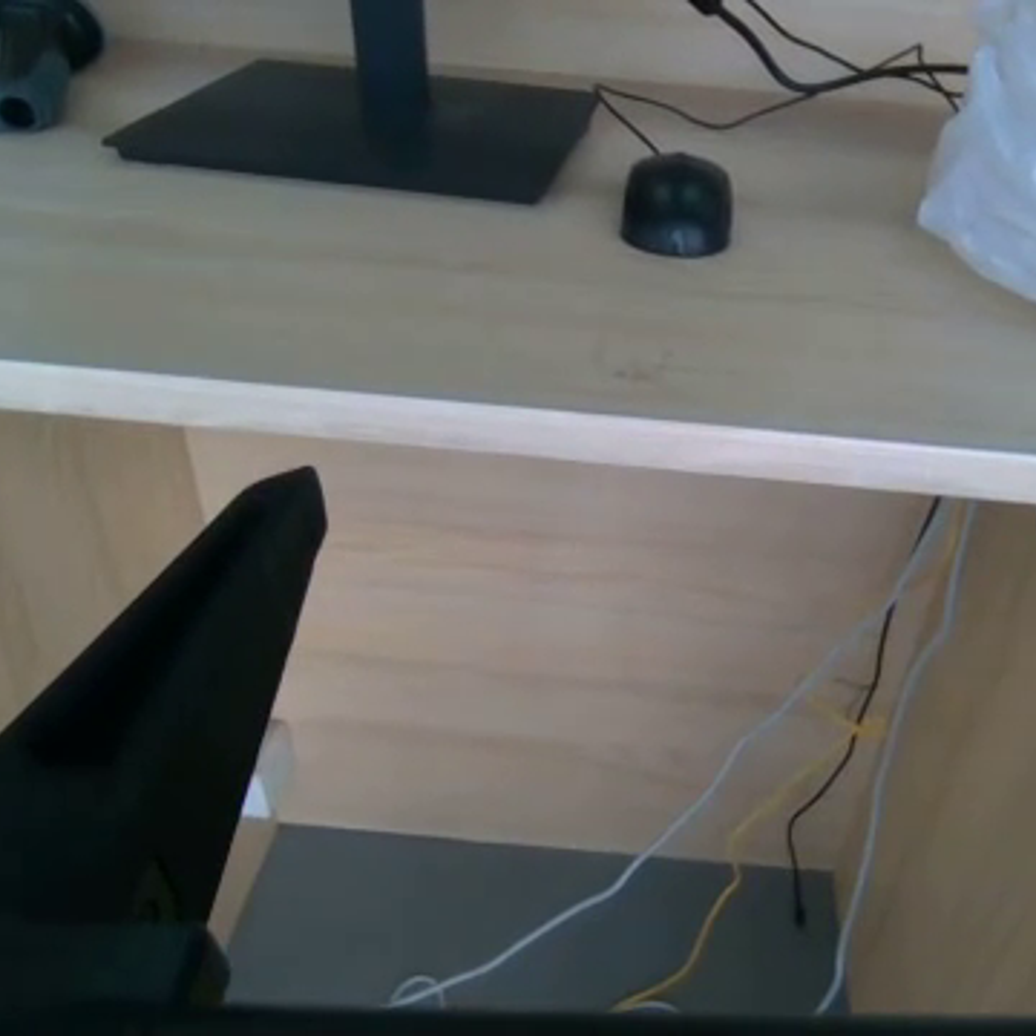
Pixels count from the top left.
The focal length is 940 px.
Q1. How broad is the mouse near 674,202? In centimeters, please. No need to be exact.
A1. 5 cm

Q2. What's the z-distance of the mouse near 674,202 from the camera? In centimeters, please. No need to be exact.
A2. 41 cm

